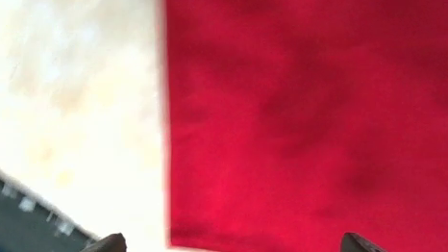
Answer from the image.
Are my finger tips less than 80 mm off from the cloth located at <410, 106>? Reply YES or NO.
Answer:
NO
